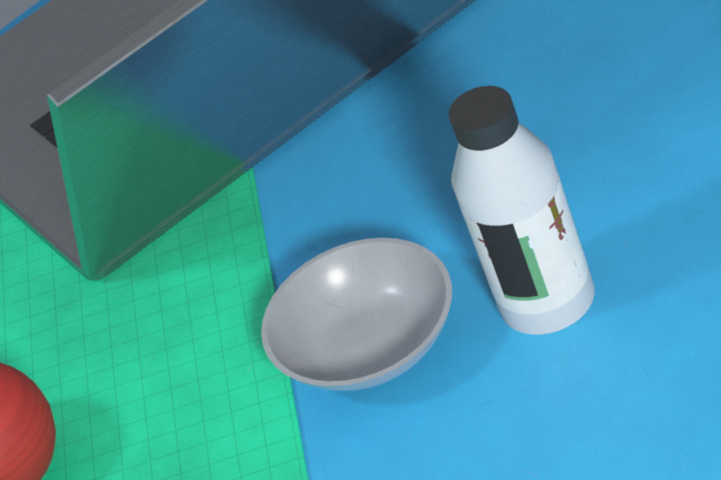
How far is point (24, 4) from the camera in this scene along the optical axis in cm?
272.5

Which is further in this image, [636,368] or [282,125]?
[282,125]

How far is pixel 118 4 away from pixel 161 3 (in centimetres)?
3.1

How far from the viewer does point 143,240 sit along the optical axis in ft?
3.903

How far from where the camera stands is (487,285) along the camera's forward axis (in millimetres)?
1099

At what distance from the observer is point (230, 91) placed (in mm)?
1111

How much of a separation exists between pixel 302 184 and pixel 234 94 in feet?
0.319

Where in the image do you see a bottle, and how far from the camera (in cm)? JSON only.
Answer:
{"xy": [517, 215], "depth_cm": 100.8}

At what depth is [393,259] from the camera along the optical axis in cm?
110.5

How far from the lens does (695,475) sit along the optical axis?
0.974 metres

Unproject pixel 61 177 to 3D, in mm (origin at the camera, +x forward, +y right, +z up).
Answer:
(1243, -172, 36)

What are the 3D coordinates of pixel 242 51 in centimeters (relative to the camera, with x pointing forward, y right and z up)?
(108.0, -5.9, 9.4)

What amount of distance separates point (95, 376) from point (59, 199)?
137 mm

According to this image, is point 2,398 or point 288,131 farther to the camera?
point 288,131

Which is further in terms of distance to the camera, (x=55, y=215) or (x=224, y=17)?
(x=55, y=215)

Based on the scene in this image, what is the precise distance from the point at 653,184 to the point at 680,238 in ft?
0.144

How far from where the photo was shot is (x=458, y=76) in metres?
1.224

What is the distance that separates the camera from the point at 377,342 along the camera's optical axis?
108.8 cm
